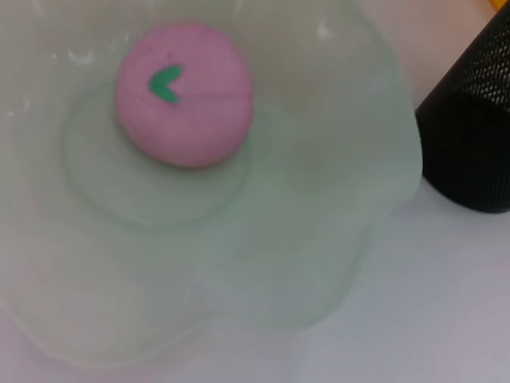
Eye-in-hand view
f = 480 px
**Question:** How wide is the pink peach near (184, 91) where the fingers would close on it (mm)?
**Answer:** Approximately 61 mm.

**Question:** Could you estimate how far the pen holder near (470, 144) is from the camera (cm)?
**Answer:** Approximately 23.5 cm.

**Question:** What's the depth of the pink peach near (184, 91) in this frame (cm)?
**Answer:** Approximately 20.7 cm.

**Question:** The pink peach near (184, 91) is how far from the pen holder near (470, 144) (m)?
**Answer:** Approximately 0.138 m.

